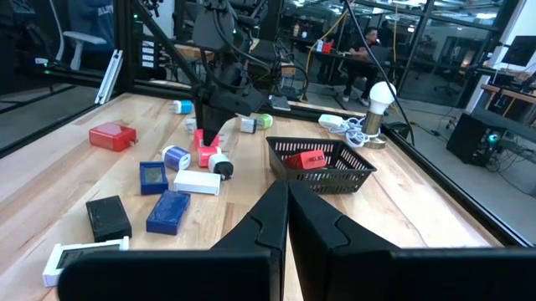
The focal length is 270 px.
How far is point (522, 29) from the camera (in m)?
3.600
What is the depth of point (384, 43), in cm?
411.6
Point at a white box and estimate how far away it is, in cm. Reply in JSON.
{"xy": [193, 181], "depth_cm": 38.2}
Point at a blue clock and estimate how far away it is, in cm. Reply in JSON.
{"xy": [153, 180], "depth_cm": 37.1}
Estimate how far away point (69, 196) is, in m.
0.334
